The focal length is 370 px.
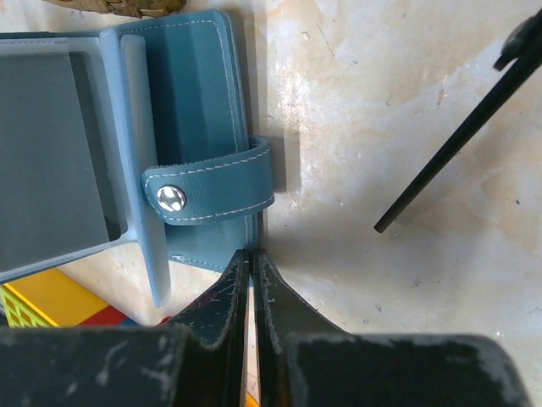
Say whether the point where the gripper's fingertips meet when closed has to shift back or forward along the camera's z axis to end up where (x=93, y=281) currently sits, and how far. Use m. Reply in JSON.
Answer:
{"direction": "forward", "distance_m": 0.100}

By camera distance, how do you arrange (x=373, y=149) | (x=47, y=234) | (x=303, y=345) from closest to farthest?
(x=303, y=345), (x=373, y=149), (x=47, y=234)

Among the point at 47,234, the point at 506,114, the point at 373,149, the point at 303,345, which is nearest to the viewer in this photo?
the point at 303,345

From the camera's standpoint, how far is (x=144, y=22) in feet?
0.414

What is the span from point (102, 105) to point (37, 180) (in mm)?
35

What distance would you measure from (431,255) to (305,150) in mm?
52

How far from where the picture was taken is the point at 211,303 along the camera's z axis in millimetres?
89

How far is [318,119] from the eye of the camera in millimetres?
117

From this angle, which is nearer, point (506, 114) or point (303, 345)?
point (303, 345)

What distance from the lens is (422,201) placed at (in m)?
0.108

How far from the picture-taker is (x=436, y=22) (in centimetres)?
9.1

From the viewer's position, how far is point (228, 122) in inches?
4.97

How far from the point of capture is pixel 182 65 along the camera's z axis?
0.415 ft

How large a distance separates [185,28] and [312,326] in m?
0.103

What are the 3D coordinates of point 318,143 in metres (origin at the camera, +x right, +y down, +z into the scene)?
(0.015, -0.019, 0.120)

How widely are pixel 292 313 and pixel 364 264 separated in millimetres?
50

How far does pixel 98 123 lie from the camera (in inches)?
5.39

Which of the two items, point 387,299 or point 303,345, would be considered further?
point 387,299

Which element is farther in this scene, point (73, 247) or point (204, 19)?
point (73, 247)

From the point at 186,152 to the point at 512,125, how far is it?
0.338 feet

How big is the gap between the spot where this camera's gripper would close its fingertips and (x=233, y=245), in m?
0.009

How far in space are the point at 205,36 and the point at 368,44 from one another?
0.175ft

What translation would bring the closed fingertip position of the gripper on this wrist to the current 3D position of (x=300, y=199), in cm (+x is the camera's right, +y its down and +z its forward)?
(1.7, -2.3, -1.8)

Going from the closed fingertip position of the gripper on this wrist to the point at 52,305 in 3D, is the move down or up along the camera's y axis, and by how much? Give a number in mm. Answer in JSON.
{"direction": "down", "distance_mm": 48}

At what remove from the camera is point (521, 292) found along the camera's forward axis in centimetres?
10.1

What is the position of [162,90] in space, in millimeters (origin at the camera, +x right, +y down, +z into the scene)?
(-40, -41, 133)

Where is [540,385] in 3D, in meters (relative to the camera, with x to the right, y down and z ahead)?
(0.079, 0.053, 0.107)
